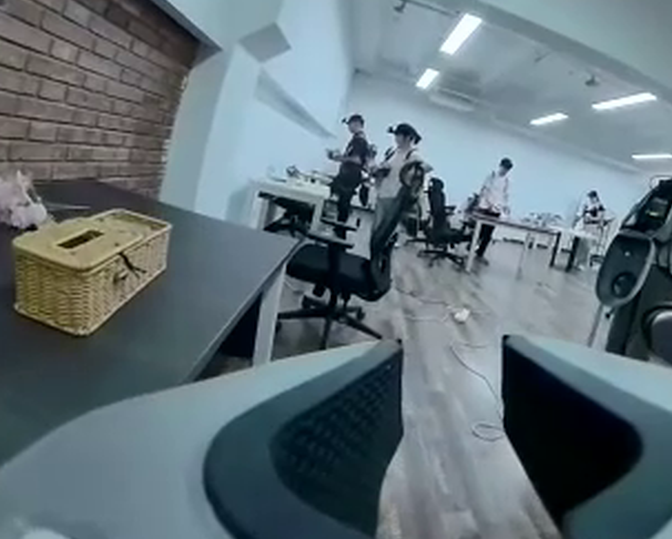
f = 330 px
What distance is point (384, 251) from the camera at? (Unit: feet) Roughly is fine.
6 ft.

Quick one: point (247, 36) or point (435, 100), which is farther out from the camera?
Point (435, 100).

Estimate the camera's range to point (584, 318). (Unit: feet) Roughly is fine.
9 ft.

Camera-to-point (449, 94) range? (Unit: feet) Roughly is fine.
13 ft.

What is the direct line distance between point (584, 318) and point (384, 251)? (Unit: feet) Roughly is fine.
8 ft.

Point (382, 89) is how far from the camera? (Unit: feet) Roughly is fine.
14 ft.

